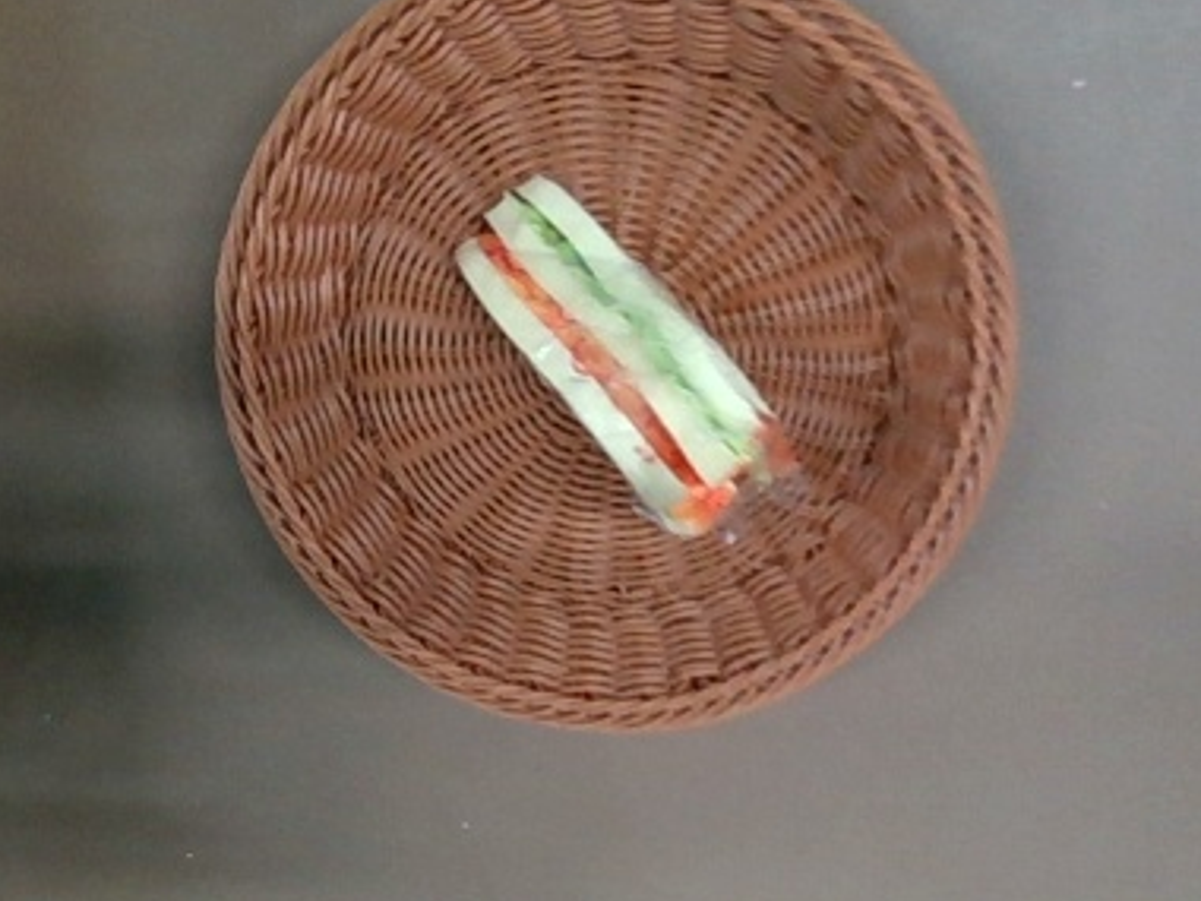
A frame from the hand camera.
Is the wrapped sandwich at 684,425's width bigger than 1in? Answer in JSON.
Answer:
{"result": true}
